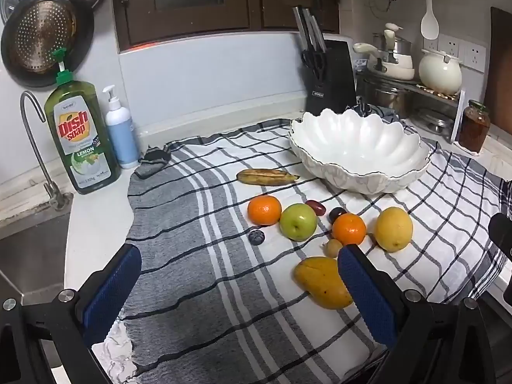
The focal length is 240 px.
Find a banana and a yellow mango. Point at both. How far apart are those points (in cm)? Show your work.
Banana: pixel (253, 177), depth ≈ 40.1 cm
Yellow mango: pixel (316, 275), depth ≈ 22.4 cm
Gap in the image plane ≈ 11.6 cm
Depth gap = 40.1 − 22.4 = 17.7 cm
Straight-line distance = √(gap in the image plane² + depth gap²) = √(11.6² + 17.7²) = 21.2 cm
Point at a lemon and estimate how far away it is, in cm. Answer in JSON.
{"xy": [393, 226], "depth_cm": 24.4}
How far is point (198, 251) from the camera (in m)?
0.30
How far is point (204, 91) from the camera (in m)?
0.57
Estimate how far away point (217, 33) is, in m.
0.57
